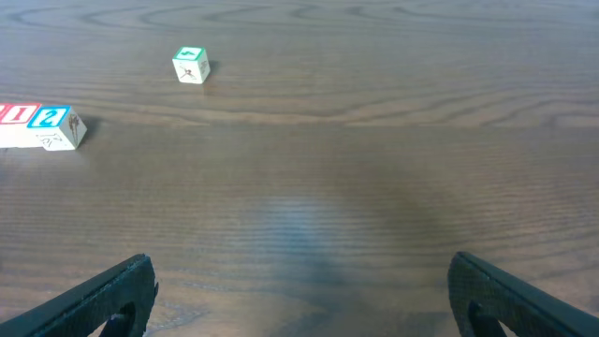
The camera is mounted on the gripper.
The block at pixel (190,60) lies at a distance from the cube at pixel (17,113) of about 0.166 m.
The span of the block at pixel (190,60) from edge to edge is 0.038 m.
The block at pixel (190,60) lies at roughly 0.334 m from the camera.
